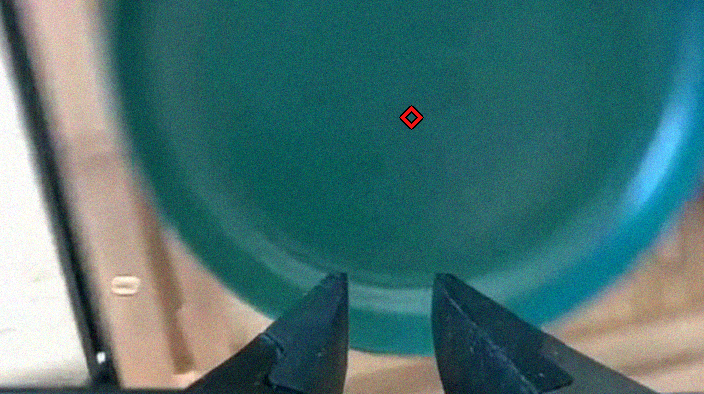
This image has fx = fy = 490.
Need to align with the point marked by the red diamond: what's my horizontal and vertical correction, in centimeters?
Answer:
Right by 1.1 cm; up by 2.7 cm
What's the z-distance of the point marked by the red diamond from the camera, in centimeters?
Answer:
Around 17.7 cm
